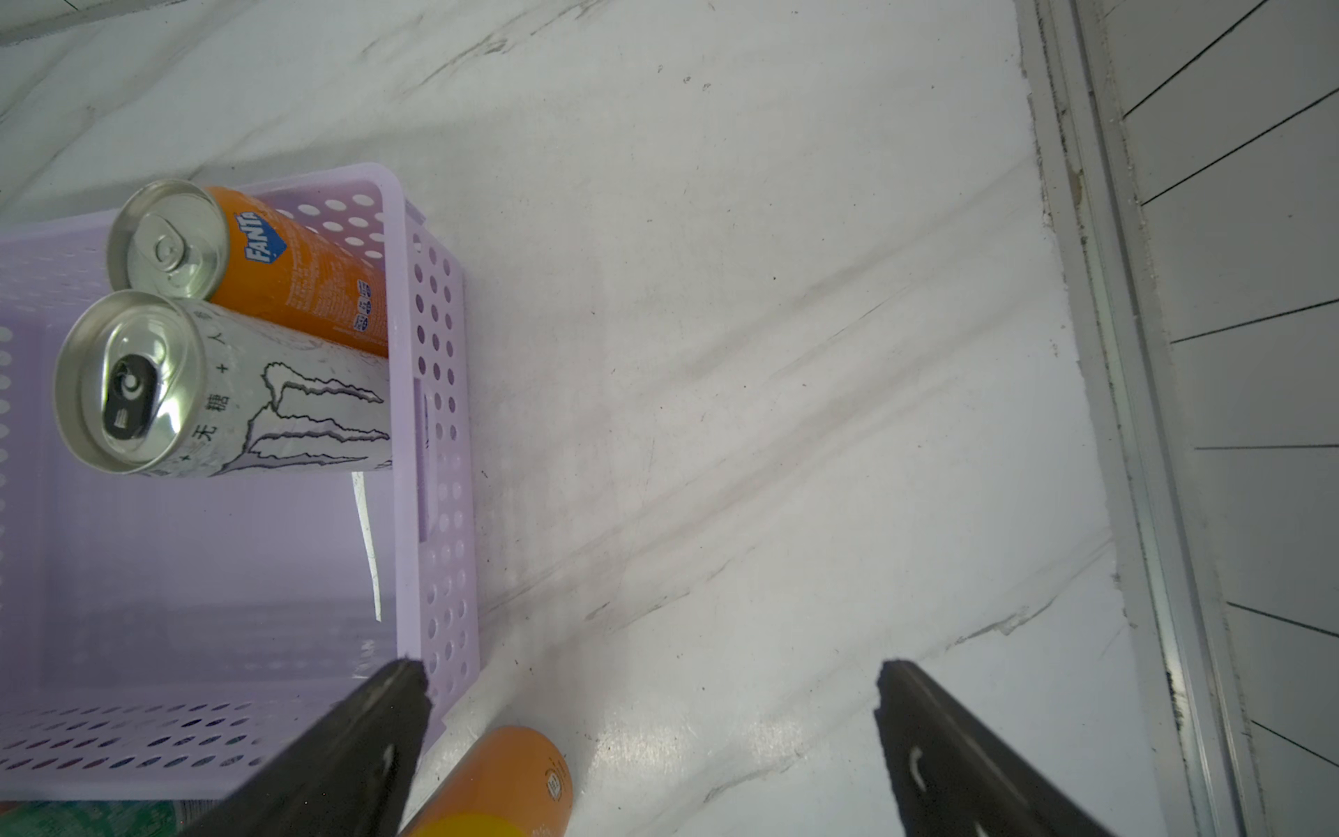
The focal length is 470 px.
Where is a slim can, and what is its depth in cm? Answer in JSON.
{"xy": [192, 390], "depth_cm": 14.5}
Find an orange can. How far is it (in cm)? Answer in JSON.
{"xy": [504, 794], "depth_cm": 20.8}
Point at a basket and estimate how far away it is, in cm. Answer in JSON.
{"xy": [192, 629], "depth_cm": 29.5}
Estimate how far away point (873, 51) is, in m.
0.276
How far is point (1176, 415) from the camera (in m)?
0.256
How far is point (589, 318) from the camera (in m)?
0.281
